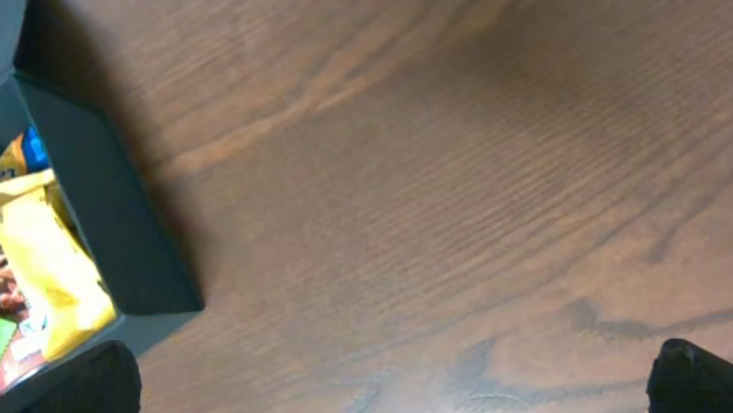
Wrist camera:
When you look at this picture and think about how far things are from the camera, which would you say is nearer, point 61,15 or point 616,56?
It looks like point 616,56 is nearer.

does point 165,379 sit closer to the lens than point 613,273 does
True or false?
false

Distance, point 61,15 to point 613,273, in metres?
That's roughly 0.463m.

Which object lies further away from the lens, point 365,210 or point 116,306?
Point 365,210.

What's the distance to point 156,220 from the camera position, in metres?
Depth: 0.385m.

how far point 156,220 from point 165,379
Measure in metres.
approx 0.108m

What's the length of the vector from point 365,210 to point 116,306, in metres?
The distance is about 0.154m.

